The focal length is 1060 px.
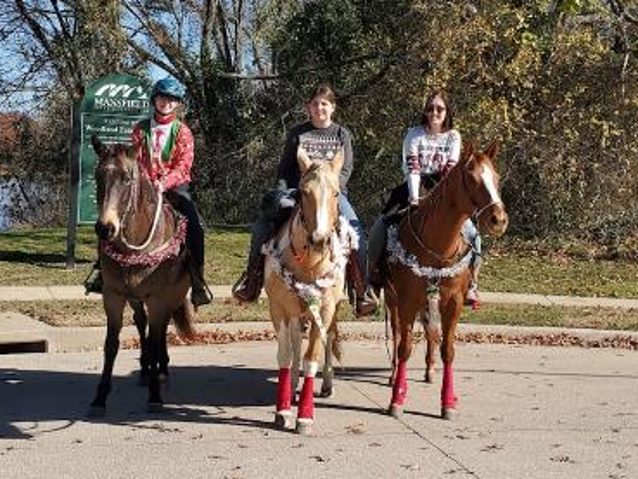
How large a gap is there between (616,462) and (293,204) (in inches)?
118

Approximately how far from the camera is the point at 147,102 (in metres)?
17.1

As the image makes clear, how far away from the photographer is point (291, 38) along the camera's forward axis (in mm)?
25557

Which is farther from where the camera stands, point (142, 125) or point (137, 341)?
point (137, 341)

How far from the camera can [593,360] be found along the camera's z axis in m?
11.9

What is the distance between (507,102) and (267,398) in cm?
1266

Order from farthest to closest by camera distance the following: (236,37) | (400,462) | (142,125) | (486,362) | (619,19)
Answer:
1. (236,37)
2. (619,19)
3. (486,362)
4. (142,125)
5. (400,462)

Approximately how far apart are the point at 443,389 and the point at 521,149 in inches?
541

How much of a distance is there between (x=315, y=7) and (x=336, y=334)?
56.0 feet

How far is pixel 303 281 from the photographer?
785cm

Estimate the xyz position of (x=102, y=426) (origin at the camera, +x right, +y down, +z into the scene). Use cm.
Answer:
(-164, 142, 808)

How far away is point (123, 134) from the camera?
16.9 m

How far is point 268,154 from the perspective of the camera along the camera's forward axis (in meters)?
25.4

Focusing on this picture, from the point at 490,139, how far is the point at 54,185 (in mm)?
11884

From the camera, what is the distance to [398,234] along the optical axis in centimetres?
898

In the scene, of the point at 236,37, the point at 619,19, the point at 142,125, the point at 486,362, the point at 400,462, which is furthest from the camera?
the point at 236,37

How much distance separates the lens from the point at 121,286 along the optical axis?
27.3 feet

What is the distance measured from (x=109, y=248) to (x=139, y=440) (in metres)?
1.52

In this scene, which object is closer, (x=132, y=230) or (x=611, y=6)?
(x=132, y=230)

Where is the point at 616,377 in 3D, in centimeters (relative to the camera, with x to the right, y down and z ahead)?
(304, 141, 1076)

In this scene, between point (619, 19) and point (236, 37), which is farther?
point (236, 37)

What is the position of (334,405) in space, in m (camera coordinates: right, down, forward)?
(0.13, 1.42, 9.03)

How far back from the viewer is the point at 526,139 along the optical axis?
2136 cm
